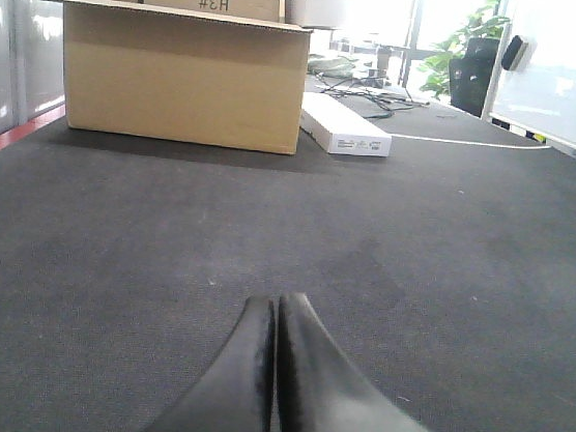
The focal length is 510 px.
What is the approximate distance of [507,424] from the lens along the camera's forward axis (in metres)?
0.376

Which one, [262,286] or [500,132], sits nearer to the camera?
[262,286]

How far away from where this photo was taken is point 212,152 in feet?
3.197

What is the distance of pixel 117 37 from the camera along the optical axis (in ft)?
3.017

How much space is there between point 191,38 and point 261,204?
38.2 cm

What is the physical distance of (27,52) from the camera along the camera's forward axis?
1.047 metres

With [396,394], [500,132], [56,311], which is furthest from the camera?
[500,132]

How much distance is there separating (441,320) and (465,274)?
0.412 feet

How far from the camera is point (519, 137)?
1564 mm

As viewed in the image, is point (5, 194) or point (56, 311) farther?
point (5, 194)

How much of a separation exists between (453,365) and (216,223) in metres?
0.334

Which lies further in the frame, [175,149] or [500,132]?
[500,132]

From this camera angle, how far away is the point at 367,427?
6.8cm

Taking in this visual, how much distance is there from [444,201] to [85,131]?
68.9 centimetres

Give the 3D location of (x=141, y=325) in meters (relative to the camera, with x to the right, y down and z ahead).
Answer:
(-0.121, 0.091, 0.425)

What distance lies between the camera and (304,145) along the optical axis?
1.129 meters

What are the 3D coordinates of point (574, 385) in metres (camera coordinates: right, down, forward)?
(0.233, 0.138, 0.428)

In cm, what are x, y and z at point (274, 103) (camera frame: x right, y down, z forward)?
(-2.6, -21.8, 98.1)

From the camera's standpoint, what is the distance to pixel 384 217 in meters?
0.755

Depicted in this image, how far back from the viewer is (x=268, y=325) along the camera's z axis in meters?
0.101

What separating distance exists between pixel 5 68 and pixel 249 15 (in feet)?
1.574

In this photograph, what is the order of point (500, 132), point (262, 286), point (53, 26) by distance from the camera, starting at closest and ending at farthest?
point (262, 286) < point (53, 26) < point (500, 132)

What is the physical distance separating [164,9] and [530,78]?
1.267 meters
